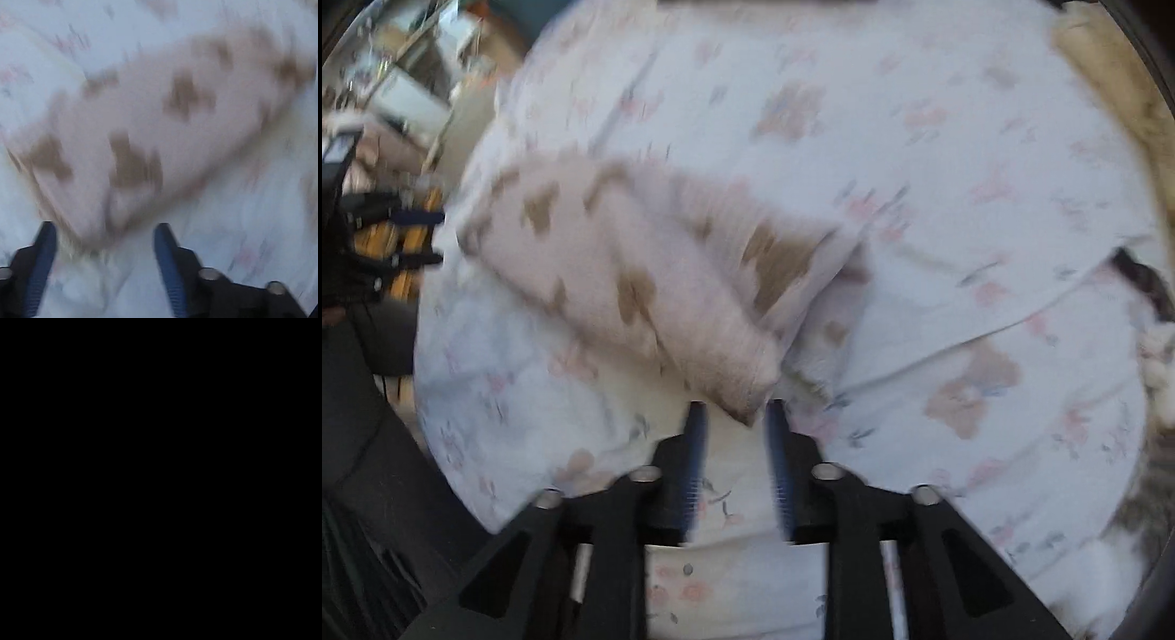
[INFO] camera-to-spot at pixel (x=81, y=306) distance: 17.4 cm
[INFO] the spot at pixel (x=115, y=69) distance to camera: 24.7 cm
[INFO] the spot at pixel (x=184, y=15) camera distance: 30.4 cm
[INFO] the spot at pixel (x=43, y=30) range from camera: 24.4 cm
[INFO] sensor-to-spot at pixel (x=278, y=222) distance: 24.6 cm
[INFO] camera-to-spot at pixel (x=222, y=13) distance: 32.6 cm
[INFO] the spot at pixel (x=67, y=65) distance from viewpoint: 23.6 cm
